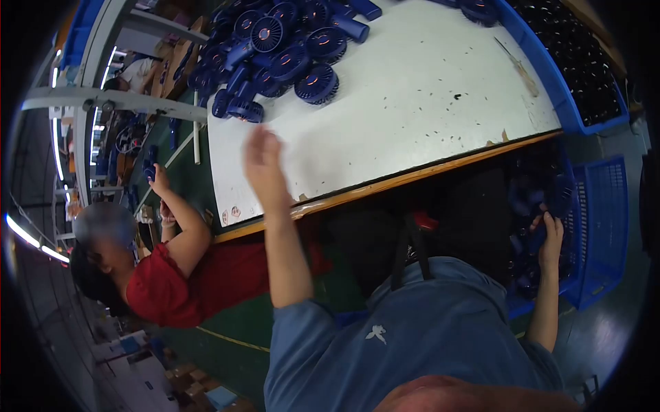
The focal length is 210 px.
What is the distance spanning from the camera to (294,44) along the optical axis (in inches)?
14.25

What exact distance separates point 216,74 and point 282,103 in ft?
0.983

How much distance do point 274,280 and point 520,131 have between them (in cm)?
53.0

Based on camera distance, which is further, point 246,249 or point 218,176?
point 246,249

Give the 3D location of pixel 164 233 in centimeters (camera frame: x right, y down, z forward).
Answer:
(-72.0, 12.8, 68.5)

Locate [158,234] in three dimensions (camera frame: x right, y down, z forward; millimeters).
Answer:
(-1027, 178, 912)

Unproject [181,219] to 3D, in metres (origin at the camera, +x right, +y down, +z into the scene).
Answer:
(-0.485, 0.052, 0.545)

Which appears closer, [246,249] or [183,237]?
[183,237]

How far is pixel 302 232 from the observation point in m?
1.020

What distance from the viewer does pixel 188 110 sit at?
50.8cm

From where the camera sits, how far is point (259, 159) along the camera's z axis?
0.298 m

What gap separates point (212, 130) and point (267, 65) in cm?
29.8

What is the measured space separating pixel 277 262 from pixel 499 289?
1.582 feet

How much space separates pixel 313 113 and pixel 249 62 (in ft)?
0.758

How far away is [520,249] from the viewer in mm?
539

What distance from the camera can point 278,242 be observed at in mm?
335

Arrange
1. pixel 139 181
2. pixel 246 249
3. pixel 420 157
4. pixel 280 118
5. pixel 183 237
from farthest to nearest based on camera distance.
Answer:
pixel 139 181 → pixel 246 249 → pixel 183 237 → pixel 280 118 → pixel 420 157

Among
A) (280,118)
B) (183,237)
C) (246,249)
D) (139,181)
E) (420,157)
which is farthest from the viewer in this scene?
(139,181)

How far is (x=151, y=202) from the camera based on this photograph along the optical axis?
3.347 feet

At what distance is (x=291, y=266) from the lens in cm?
36.0

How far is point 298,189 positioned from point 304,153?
7.4 centimetres

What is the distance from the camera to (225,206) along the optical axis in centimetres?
53.1

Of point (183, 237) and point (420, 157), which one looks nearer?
point (420, 157)
